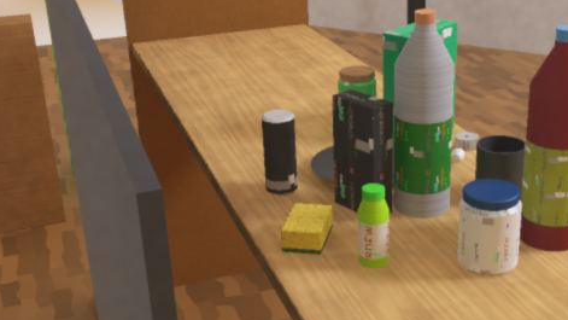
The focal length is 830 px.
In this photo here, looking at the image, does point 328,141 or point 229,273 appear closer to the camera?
point 328,141

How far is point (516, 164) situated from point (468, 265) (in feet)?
0.771

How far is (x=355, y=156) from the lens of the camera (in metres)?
1.263

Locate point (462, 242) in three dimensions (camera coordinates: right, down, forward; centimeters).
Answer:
(24.1, 11.1, 110.8)

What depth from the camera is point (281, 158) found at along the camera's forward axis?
52.77 inches

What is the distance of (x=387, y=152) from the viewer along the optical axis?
4.089ft

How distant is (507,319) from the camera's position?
1.007 meters

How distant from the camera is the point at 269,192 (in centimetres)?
137.4

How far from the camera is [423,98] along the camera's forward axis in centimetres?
119.5

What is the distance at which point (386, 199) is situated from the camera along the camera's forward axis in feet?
4.182

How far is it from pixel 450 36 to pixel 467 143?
203mm

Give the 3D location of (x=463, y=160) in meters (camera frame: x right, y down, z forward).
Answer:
(0.322, 0.000, 1.471)

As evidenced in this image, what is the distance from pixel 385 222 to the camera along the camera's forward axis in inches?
44.00

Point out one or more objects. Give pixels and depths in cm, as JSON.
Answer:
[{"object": "box", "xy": [362, 146], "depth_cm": 124.3}, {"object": "bottle", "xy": [423, 122], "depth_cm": 120.9}, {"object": "gear", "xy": [466, 141], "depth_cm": 149.8}]

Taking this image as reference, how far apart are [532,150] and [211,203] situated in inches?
61.82

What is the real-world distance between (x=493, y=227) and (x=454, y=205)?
0.772 ft
